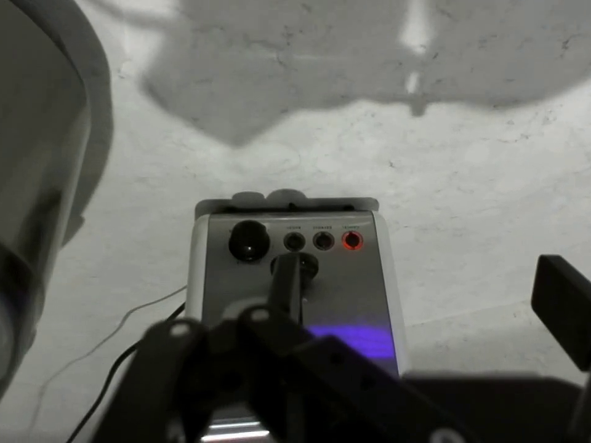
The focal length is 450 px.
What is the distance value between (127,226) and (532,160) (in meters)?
0.345

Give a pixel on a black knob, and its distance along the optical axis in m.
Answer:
(249, 240), 0.329 m

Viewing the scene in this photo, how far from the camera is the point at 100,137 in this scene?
31.4 cm

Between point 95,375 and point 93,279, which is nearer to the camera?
point 93,279

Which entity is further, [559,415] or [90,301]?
[90,301]

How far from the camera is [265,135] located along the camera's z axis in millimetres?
318

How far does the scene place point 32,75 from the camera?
0.602ft

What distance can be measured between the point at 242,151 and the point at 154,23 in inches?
4.25

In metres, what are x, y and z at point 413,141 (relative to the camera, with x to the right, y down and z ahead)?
(0.087, -0.059, 0.326)

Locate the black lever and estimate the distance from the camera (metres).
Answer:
[309,266], 0.327 metres

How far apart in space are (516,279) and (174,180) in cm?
42.1

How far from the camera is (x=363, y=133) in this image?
31.8 centimetres

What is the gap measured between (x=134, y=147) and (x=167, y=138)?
26 mm

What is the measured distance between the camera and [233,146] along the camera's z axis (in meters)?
0.326

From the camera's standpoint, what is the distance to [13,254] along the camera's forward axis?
15.8cm

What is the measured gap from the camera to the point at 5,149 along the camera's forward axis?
16.5 centimetres

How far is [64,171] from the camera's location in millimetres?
198

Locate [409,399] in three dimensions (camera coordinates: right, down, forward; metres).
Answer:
(0.020, 0.031, 0.076)

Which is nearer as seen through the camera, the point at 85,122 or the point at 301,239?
the point at 85,122
